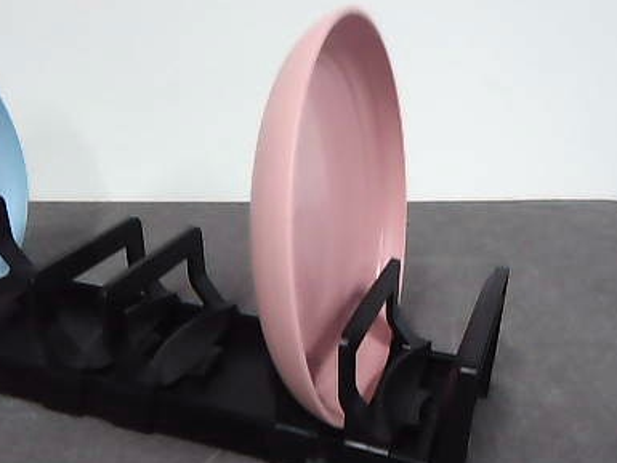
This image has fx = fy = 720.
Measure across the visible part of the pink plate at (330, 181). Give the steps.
True size ≈ 17.4 cm
Edges: (329, 16), (329, 422)
Size in the image = 422 − 16 = 406 px
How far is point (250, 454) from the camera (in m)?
0.37
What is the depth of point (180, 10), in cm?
65.1
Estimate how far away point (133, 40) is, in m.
0.66
